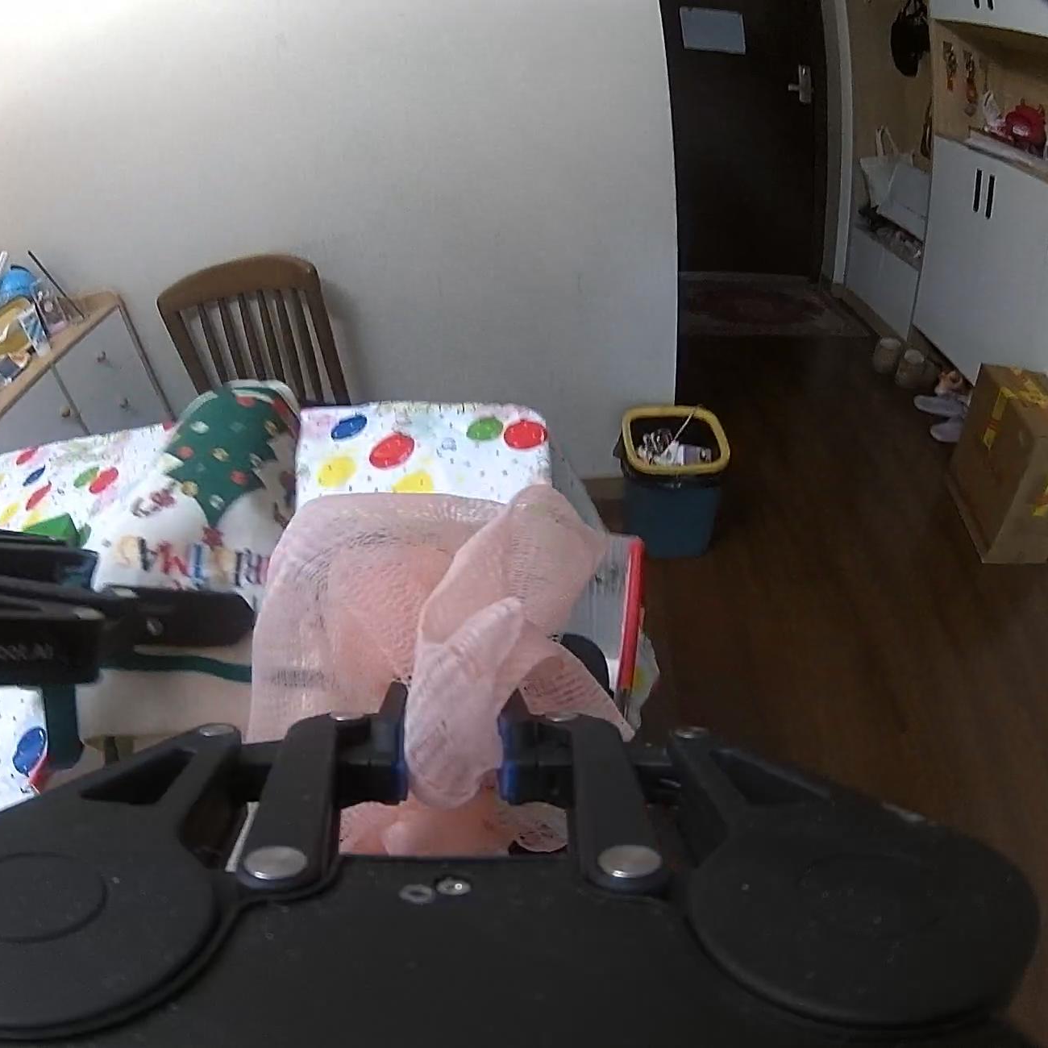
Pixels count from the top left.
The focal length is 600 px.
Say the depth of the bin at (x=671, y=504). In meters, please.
1.260
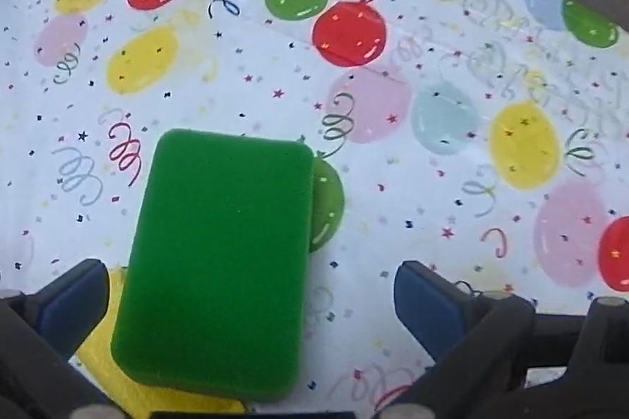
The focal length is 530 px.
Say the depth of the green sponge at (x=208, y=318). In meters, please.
0.184
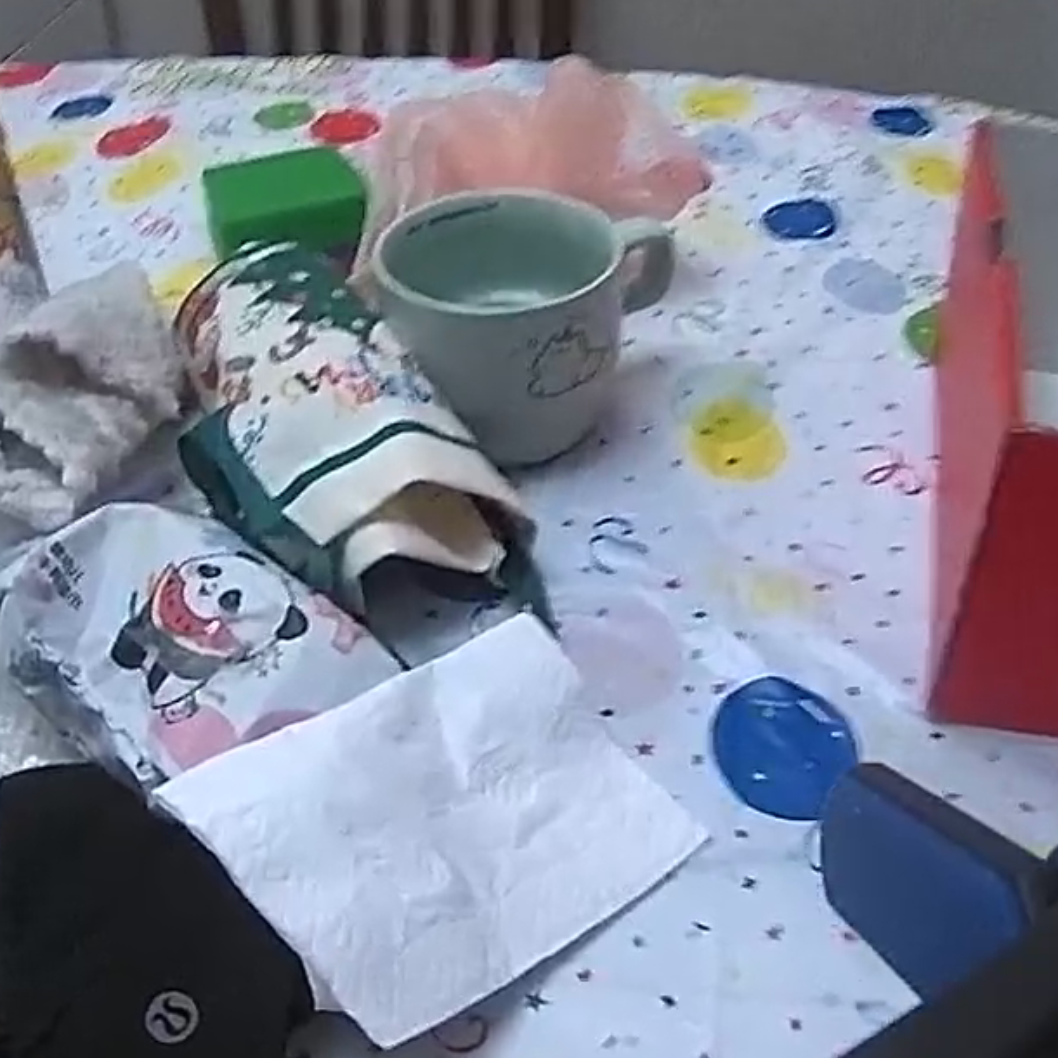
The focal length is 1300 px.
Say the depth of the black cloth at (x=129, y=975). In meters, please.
0.291
